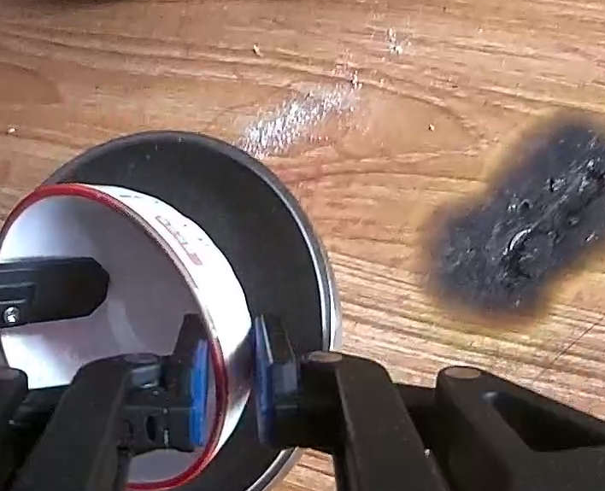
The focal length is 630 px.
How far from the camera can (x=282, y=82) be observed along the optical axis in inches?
9.72

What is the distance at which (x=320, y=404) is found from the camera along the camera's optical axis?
0.322 feet

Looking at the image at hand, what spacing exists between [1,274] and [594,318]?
0.568 ft

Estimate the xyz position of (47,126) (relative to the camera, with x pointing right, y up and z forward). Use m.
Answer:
(-0.120, 0.055, 0.280)

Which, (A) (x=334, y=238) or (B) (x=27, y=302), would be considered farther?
(A) (x=334, y=238)

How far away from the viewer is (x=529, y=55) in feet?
0.716

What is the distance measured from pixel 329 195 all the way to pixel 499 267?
0.066 metres

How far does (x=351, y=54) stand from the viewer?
0.241 m

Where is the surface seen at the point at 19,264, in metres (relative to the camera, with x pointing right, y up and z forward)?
(-0.070, -0.006, 0.147)

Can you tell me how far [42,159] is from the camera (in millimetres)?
275

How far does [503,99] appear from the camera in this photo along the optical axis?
0.713 ft

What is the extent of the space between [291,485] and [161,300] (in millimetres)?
85

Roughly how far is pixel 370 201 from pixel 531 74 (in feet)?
0.249

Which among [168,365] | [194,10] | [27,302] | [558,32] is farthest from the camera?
[194,10]

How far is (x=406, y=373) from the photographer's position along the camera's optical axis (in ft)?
0.662

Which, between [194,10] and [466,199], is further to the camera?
[194,10]

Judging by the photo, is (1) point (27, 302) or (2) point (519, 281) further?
(2) point (519, 281)

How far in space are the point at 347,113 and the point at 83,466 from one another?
19.0 centimetres

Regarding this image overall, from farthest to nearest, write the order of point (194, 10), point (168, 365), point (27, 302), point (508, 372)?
point (194, 10), point (508, 372), point (27, 302), point (168, 365)

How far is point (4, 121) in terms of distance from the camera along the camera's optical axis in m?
0.290

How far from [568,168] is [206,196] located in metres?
0.124

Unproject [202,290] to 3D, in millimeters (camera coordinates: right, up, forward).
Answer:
(-20, -9, 128)

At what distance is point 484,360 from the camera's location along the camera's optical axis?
0.196 meters
